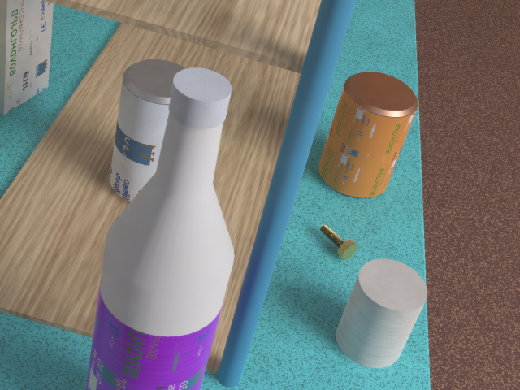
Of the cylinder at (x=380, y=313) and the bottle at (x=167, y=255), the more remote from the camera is the cylinder.
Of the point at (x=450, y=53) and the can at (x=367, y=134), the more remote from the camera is the point at (x=450, y=53).
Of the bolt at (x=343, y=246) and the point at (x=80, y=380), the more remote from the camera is the bolt at (x=343, y=246).
